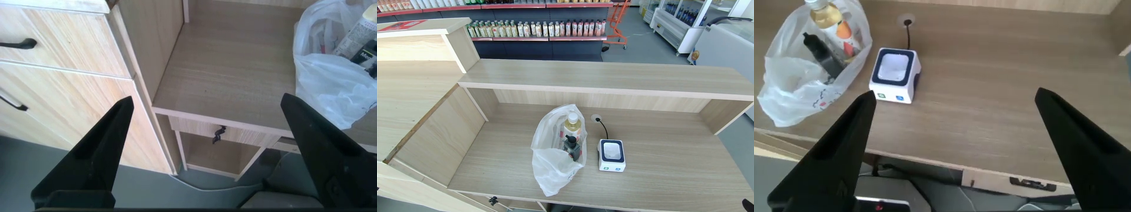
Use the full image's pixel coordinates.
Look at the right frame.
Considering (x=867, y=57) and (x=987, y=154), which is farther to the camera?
(x=867, y=57)

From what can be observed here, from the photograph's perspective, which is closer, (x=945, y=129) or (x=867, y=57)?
(x=945, y=129)

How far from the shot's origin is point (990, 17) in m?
0.620

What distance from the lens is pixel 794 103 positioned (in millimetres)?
437

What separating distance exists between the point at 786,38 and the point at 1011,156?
0.615m

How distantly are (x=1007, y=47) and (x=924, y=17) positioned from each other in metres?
0.270

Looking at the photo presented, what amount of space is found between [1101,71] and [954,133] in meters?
0.401

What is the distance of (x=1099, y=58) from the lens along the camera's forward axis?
52.9 centimetres

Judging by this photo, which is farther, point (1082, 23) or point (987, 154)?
point (1082, 23)

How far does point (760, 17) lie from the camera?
66.8cm

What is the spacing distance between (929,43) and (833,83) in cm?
27.7

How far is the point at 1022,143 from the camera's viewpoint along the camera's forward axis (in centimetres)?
43.8

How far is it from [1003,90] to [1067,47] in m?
0.225

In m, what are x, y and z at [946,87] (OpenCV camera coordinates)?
(0.011, -0.047, 0.510)

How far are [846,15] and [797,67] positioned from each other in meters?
0.251

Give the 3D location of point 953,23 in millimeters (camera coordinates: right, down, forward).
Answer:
(34, -248, 614)

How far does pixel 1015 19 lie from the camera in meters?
0.613

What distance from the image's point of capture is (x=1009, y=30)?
0.591 meters

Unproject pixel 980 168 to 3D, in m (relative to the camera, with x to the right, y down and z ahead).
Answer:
(0.078, 0.128, 0.419)

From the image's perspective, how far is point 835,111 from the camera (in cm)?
49.2

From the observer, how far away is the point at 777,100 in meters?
0.428
